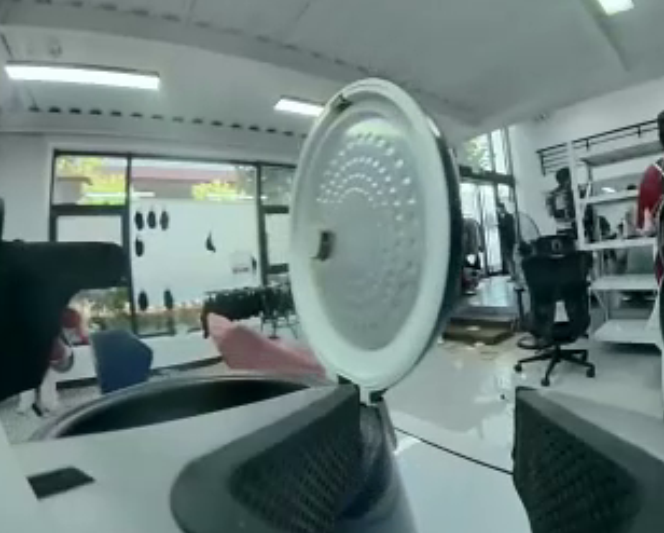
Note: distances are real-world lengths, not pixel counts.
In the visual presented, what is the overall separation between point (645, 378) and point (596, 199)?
60.81 inches

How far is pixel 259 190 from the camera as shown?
4.523m

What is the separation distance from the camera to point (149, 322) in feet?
13.170

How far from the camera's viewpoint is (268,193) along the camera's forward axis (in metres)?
4.572

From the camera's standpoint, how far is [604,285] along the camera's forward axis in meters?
2.213

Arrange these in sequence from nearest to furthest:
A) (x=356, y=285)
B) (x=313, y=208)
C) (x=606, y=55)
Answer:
(x=356, y=285), (x=313, y=208), (x=606, y=55)

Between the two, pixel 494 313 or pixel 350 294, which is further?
pixel 494 313

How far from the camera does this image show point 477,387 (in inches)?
90.66

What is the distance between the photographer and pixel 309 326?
35.6 cm

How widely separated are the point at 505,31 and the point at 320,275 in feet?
9.075

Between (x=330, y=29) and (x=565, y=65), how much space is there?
7.386 ft

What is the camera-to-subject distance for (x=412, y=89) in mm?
3085

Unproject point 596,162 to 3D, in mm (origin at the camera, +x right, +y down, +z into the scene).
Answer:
(2466, -973, 2284)

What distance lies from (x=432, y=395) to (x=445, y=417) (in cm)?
35.2

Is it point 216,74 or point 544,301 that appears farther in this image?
point 216,74

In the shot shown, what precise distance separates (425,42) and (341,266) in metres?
2.758

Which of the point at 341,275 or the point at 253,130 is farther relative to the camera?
the point at 253,130

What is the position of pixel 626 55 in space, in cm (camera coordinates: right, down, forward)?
(256.8, -195.8, 175.0)

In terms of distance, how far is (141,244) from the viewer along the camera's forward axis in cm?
399.4

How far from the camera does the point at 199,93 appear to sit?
309.6 cm

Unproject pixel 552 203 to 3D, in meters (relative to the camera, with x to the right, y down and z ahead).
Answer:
(2.656, -0.737, 3.263)

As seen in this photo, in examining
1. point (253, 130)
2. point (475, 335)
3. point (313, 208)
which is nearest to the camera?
point (313, 208)

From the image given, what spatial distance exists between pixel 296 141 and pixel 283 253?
5.158 feet
